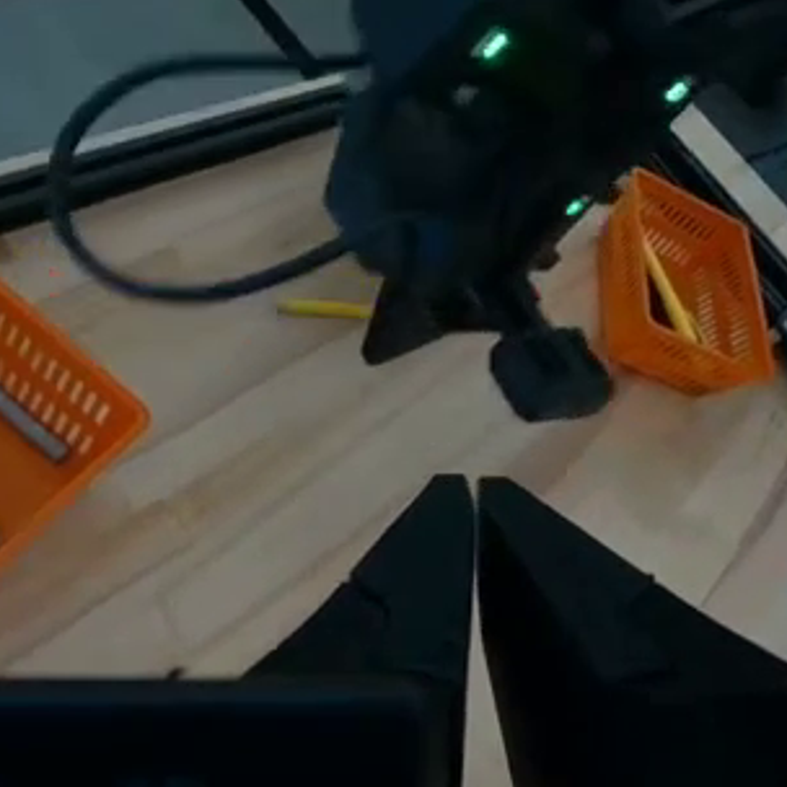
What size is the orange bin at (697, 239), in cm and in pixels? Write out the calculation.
Physical size ≈ 17.0 cm
Edges: (652, 174), (695, 393)
Size in pixels = √((695 − 652)² + (393 − 174)²) = 223 px
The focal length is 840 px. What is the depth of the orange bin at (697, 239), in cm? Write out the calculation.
Distance = focal length × physical size / size in pixels = 840 × 17.0 / 223 = 64.0 cm
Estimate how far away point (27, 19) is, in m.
1.60
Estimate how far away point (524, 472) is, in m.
0.50
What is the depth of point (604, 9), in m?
0.27
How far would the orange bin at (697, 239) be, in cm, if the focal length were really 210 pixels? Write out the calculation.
Distance = focal length × physical size / size in pixels = 210 × 17.0 / 223 = 16.0 cm
